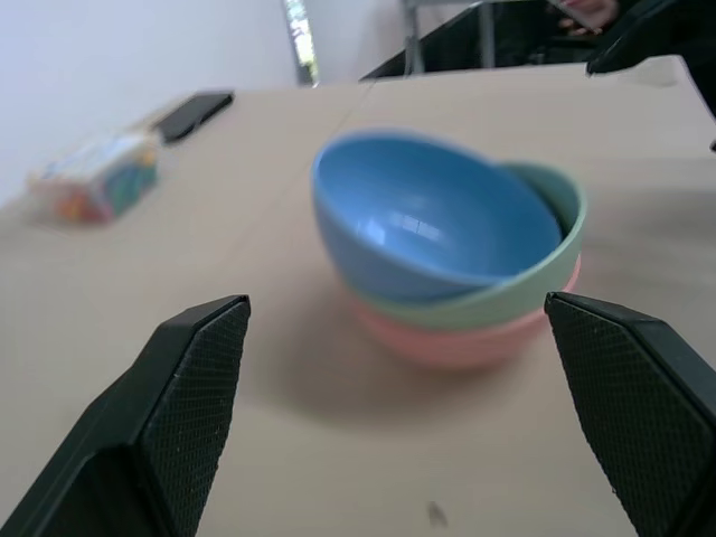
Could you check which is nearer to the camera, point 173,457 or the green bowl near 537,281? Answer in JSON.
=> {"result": "point 173,457"}
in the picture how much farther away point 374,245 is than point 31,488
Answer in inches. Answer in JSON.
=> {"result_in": 5.6}
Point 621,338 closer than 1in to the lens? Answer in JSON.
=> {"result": false}
